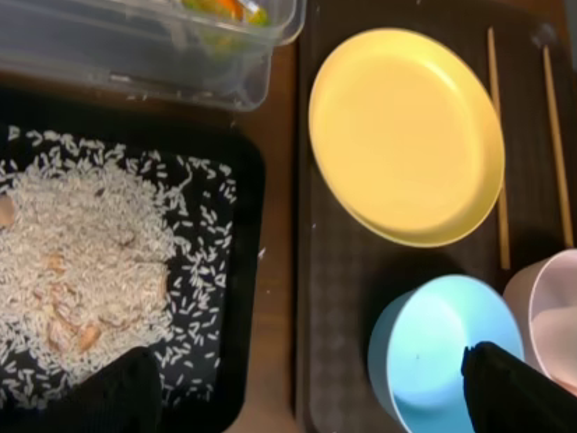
Estimate depth: pixel (266, 63). I need it in centimeters. Round it. Don't use digits.
Answer: thirty-five centimetres
Which has the larger depth value, pixel (567, 178) or pixel (127, 307)?
Answer: pixel (567, 178)
If I'm looking through this camera, how far away is pixel (192, 284), in centimeters? Round it. Don't use digits.
Answer: thirty centimetres
At what distance from the camera does pixel (179, 24) appear, in centimeters? Round it. Don't use digits.
Answer: twenty-four centimetres
